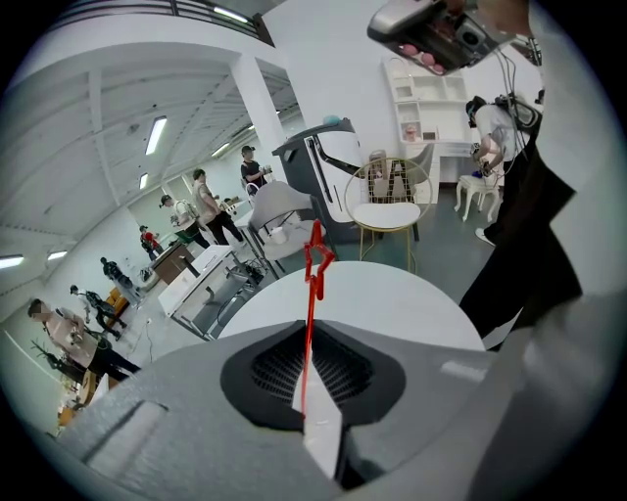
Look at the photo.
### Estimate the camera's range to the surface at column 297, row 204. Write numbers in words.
One hundred eleven centimetres.

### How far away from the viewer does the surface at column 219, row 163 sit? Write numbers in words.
Four hundred seventy-nine centimetres.

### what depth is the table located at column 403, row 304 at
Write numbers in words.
Twenty-three centimetres.

